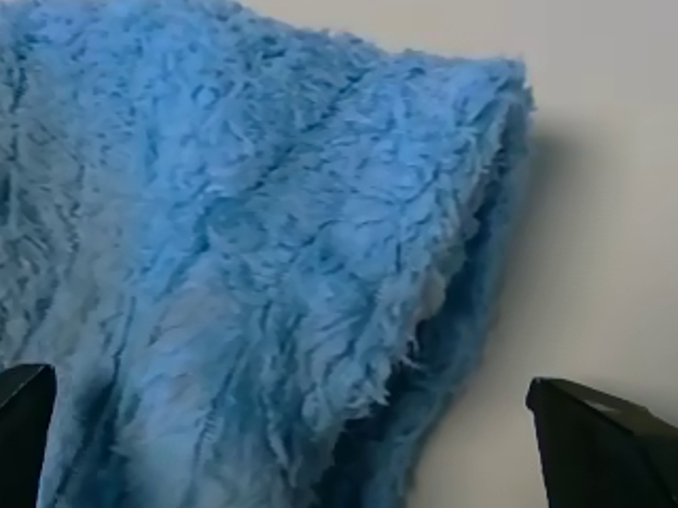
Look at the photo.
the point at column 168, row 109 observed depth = 13.9 cm
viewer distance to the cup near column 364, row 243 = cup not visible
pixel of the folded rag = column 198, row 236
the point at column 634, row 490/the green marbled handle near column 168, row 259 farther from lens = not in this picture
